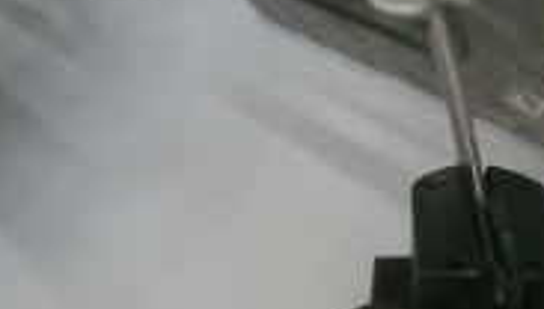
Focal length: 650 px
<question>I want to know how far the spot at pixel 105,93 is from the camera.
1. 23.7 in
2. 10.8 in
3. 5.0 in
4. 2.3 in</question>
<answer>2.</answer>
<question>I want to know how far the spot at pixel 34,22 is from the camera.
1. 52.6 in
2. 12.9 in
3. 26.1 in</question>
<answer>2.</answer>
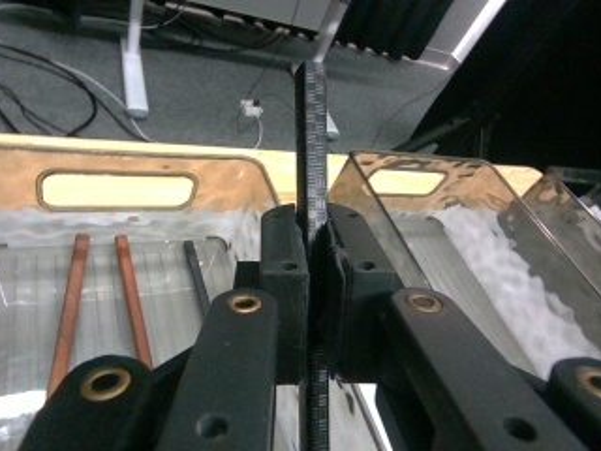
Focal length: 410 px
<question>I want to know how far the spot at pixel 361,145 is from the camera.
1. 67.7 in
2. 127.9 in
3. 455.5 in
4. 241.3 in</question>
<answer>1.</answer>
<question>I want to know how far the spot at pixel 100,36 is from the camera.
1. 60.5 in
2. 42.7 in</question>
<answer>1.</answer>
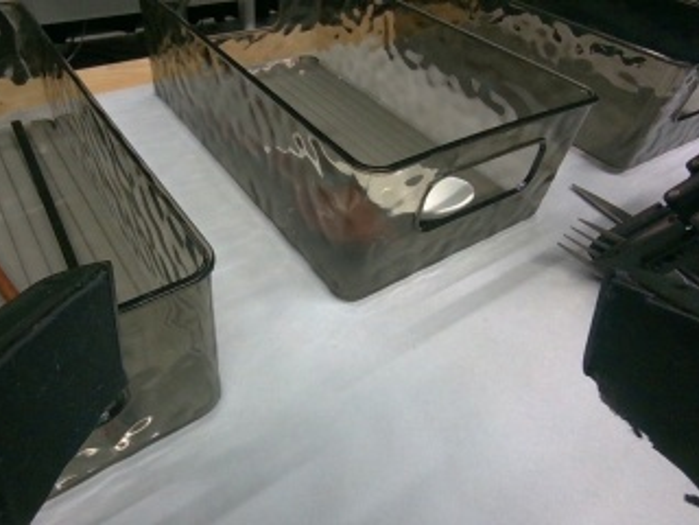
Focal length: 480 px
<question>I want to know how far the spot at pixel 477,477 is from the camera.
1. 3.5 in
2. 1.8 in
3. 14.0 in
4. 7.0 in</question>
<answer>4.</answer>
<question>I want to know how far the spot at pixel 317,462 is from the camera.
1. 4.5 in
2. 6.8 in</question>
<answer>2.</answer>
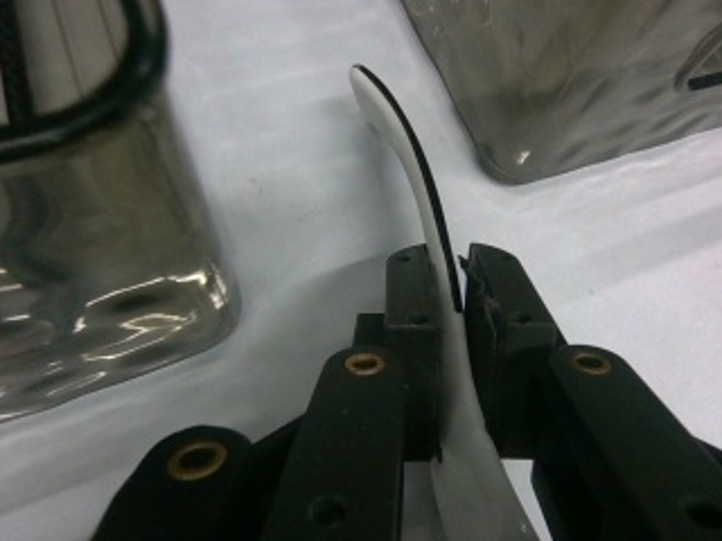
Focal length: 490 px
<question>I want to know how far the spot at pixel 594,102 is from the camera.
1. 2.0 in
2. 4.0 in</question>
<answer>2.</answer>
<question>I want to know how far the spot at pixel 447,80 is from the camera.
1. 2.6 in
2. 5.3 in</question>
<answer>2.</answer>
